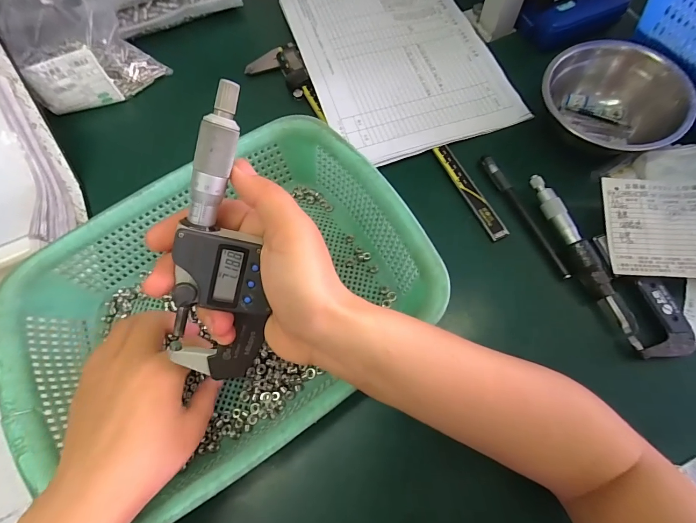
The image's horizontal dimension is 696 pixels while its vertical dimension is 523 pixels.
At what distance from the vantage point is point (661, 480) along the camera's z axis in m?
0.191

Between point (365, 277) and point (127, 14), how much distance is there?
1.461 feet

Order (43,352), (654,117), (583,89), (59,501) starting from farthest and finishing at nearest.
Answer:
(583,89) → (654,117) → (43,352) → (59,501)

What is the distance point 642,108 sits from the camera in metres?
0.324

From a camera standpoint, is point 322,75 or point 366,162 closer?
point 366,162

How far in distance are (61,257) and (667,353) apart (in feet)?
1.600

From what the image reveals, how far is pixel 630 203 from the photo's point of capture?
11.86 inches

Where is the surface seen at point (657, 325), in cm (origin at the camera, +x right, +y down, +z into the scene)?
(25.3, 5.2, 28.4)

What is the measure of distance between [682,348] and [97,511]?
409 mm

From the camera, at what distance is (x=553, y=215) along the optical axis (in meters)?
0.314

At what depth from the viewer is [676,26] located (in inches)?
12.17

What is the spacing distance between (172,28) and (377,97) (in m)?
0.302

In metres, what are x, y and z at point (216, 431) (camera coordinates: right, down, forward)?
(-0.104, 0.135, 0.281)

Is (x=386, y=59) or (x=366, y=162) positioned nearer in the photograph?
(x=366, y=162)

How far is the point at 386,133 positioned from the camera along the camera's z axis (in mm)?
364

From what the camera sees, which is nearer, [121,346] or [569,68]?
[121,346]

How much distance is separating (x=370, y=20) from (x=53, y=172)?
0.395 m

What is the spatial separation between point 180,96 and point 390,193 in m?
0.416

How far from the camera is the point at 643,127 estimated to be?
0.328 metres

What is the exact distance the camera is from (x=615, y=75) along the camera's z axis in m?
0.327

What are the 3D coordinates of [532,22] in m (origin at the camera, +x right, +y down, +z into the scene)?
(0.206, -0.266, 0.383)

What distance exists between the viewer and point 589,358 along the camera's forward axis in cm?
31.1

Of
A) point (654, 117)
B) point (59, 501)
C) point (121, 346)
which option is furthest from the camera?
point (654, 117)
